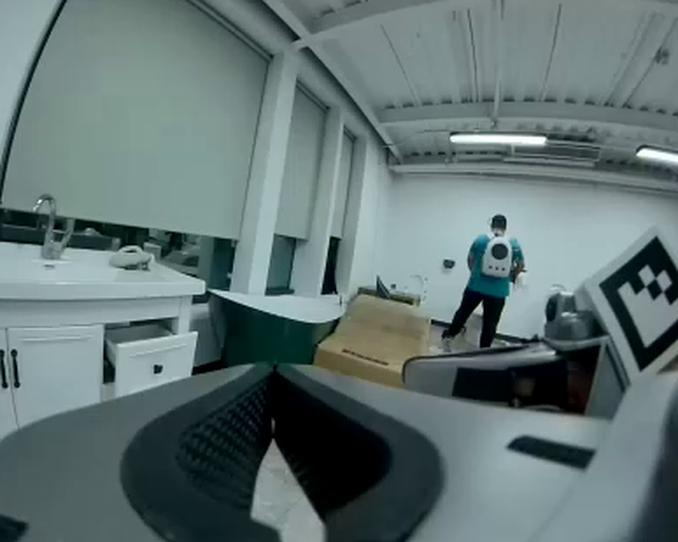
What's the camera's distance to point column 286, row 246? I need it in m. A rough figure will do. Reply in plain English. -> Point column 286, row 246 has a depth from the camera of 2.87 m.
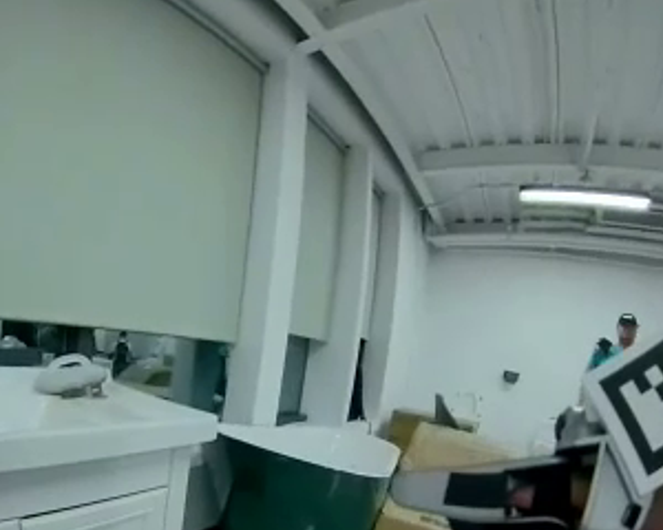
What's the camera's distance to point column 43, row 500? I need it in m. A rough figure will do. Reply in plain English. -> Point column 43, row 500 has a depth from the camera of 0.27 m.
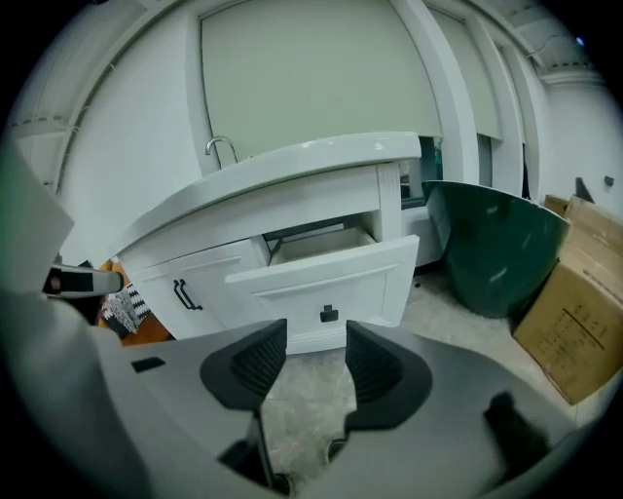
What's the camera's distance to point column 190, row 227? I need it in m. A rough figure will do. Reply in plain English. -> Point column 190, row 227 has a depth from the camera of 0.29 m.
